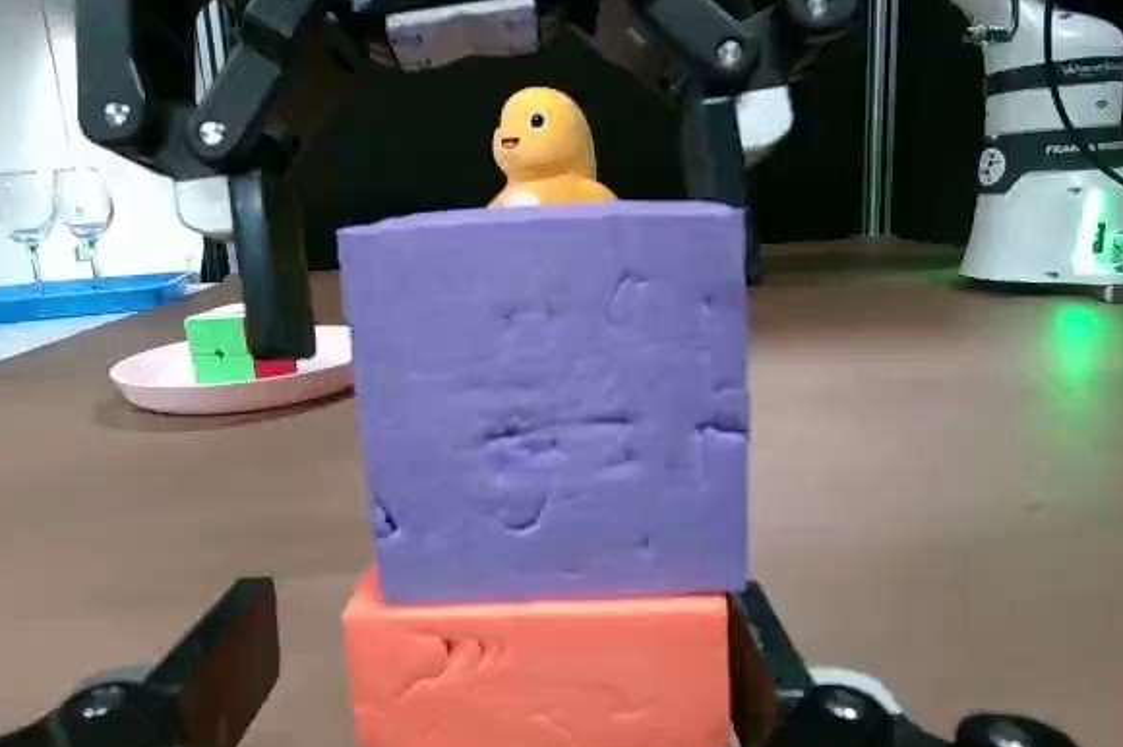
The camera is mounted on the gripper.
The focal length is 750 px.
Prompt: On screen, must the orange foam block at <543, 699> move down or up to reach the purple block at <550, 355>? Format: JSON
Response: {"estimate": "up"}

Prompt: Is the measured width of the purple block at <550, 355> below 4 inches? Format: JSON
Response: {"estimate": true}

